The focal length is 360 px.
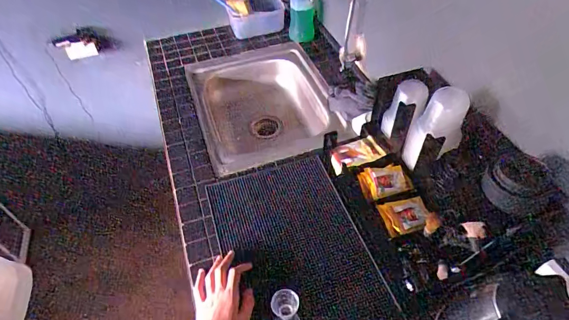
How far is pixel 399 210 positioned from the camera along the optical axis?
708mm

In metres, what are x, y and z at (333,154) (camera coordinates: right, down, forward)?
(0.114, -0.013, 0.838)

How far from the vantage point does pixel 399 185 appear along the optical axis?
0.74 meters

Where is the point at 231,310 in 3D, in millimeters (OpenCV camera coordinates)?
(-93, 268, 644)

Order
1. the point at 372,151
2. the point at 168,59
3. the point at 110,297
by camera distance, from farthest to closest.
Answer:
the point at 168,59 > the point at 372,151 > the point at 110,297

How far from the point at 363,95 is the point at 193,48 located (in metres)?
0.65

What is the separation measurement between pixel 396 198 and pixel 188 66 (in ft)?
2.69

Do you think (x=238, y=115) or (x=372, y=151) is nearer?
(x=372, y=151)

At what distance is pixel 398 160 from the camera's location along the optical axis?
0.79 metres

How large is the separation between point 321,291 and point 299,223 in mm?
146

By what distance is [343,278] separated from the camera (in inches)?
26.98

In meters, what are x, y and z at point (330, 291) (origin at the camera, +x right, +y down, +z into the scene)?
(0.086, 0.246, 0.677)

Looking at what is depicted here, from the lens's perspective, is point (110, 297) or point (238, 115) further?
point (238, 115)

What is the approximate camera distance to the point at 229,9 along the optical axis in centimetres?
124.1

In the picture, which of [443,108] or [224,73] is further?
[224,73]

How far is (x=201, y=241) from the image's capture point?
0.78 meters

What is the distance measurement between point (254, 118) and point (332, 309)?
0.71m

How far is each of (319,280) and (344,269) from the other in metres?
0.05

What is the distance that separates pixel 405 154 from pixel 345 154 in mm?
144

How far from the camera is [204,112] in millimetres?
1050

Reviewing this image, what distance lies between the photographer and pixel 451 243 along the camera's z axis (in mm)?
616

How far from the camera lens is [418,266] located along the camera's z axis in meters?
0.63

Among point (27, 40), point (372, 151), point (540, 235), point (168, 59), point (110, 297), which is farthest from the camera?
point (168, 59)
